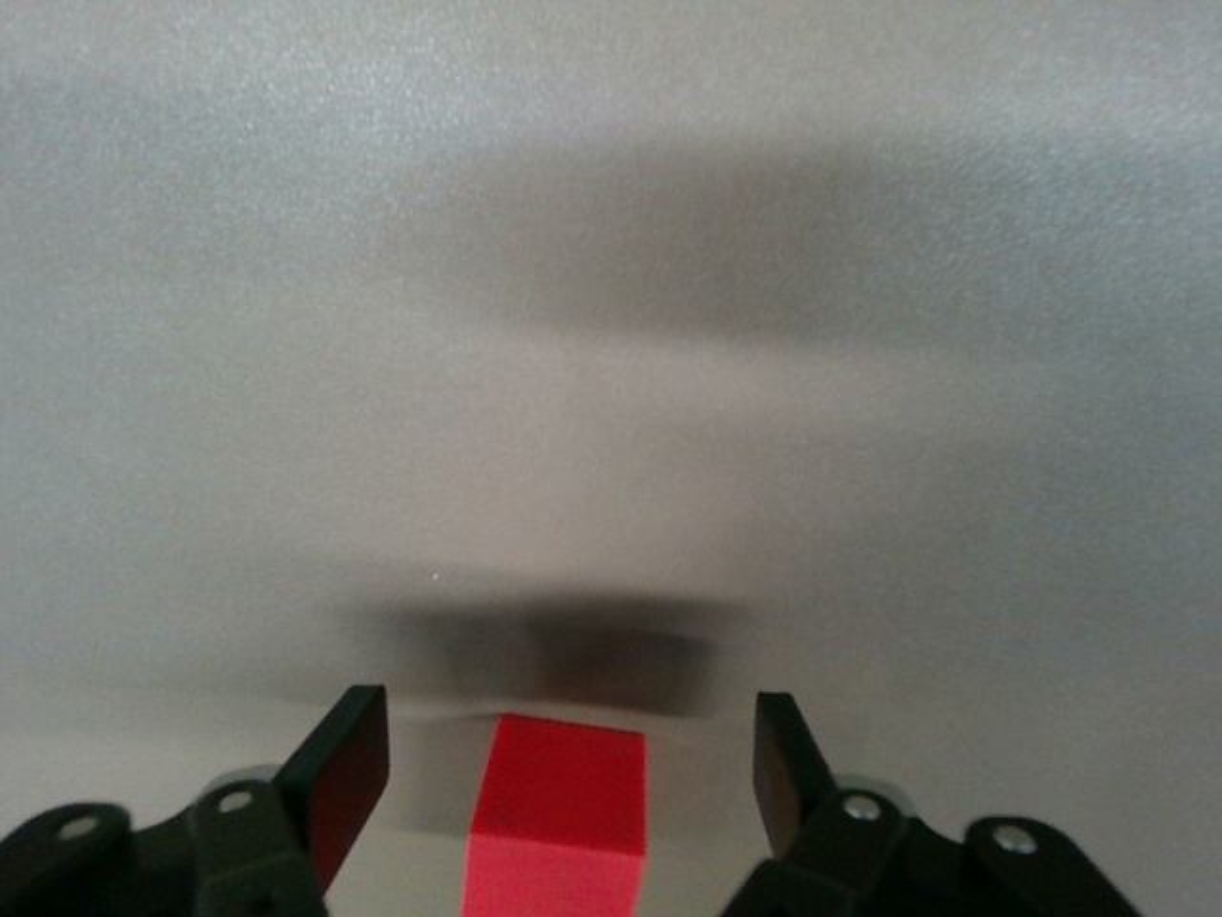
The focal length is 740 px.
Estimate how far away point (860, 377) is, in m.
0.142
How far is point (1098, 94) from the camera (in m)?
0.123
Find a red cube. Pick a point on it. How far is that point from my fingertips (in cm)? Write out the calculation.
Where the fingertips would meet: pixel (570, 746), depth ≈ 16.4 cm
Red cube: pixel (562, 814), depth ≈ 15.0 cm
Forward = object depth - fingertip depth = 15.0 - 16.4 = -1.4 cm
Right of the fingertips ≈ -0.1 cm
Down from the fingertips ≈ 0.9 cm
Straight-line distance = √(forward² + right² + down²) = √((-1.4)² + (-0.1)² + 0.9²) = 1.7 cm
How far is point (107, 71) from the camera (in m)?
0.129
